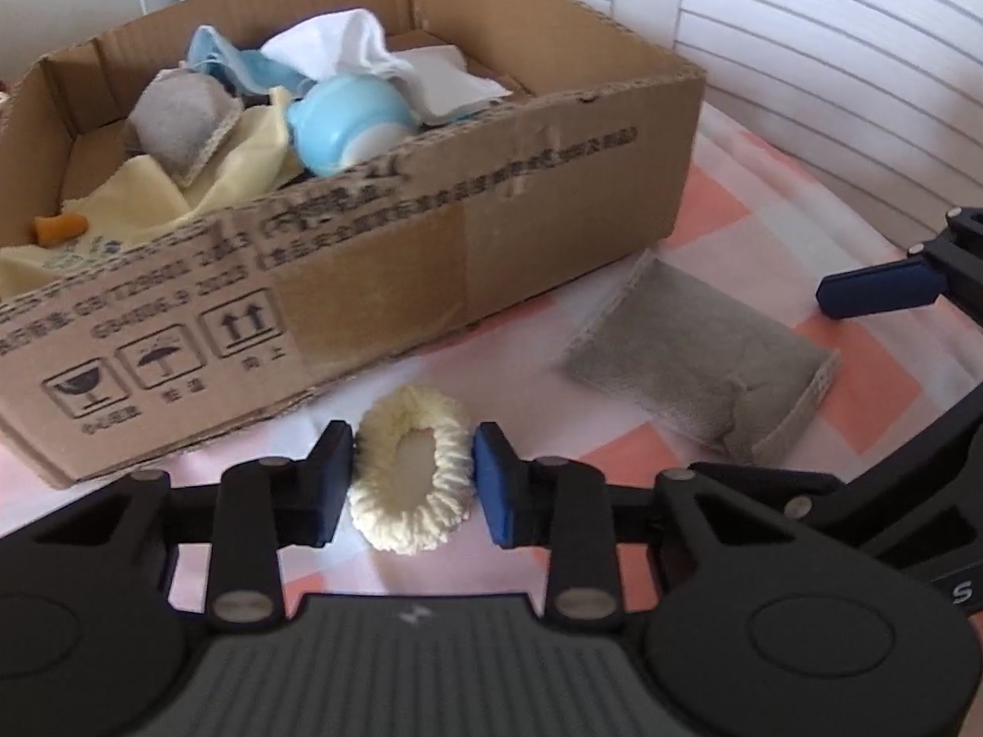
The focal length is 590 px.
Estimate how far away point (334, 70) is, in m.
0.233
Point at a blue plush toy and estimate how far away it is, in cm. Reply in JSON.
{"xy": [352, 124], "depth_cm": 20.1}
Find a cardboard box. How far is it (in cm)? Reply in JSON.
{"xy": [461, 241], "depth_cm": 16.4}
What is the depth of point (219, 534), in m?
0.073
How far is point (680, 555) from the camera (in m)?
0.071
